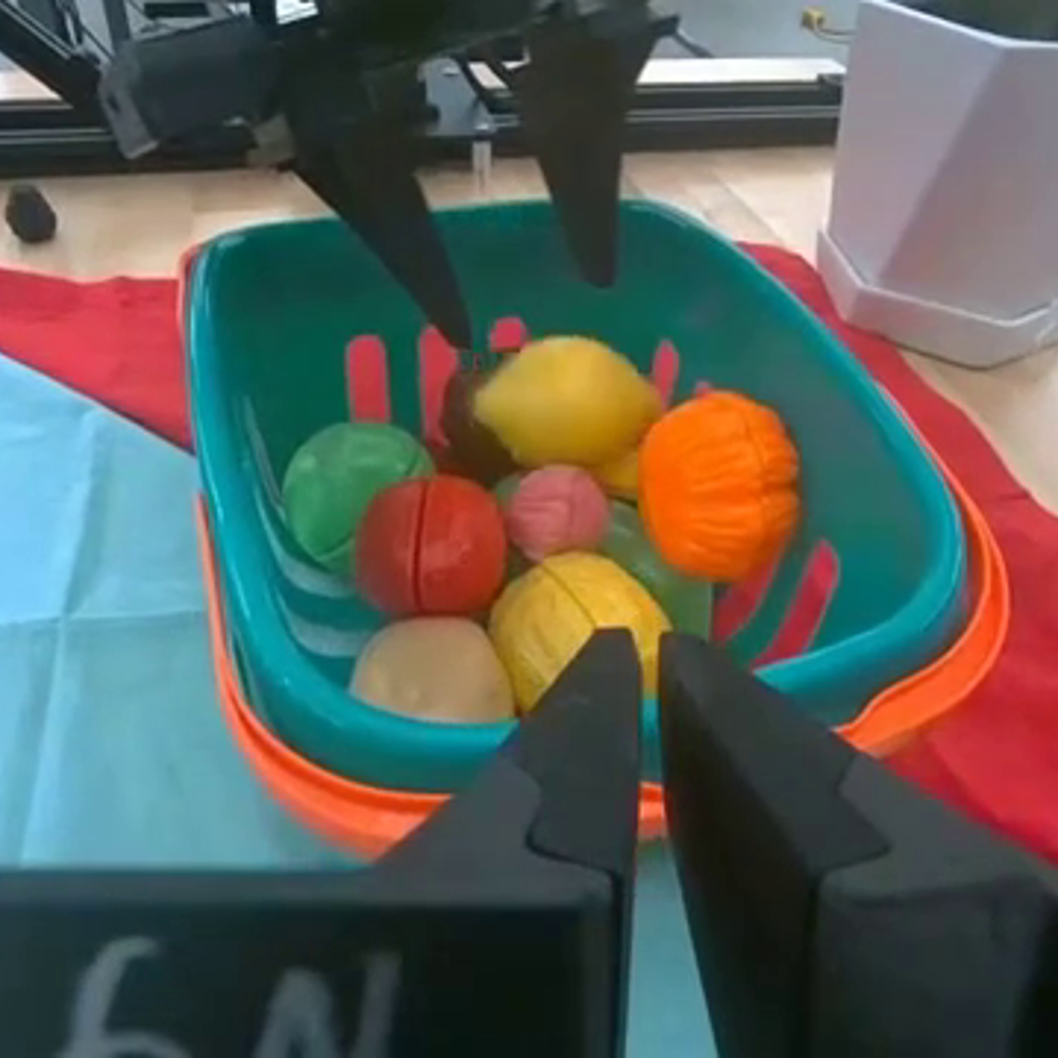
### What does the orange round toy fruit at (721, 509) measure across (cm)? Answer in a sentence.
Edge to edge, the orange round toy fruit at (721, 509) spans 4.2 centimeters.

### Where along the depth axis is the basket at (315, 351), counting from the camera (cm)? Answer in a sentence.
From the lens, the basket at (315, 351) is about 32.9 centimeters away.

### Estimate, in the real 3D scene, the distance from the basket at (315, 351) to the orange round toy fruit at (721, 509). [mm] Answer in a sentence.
The estimated distance from the orange round toy fruit at (721, 509) to the basket at (315, 351) is 156 millimeters.

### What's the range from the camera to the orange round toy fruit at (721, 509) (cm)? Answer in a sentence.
The distance from the camera to the orange round toy fruit at (721, 509) is 25.9 centimeters.

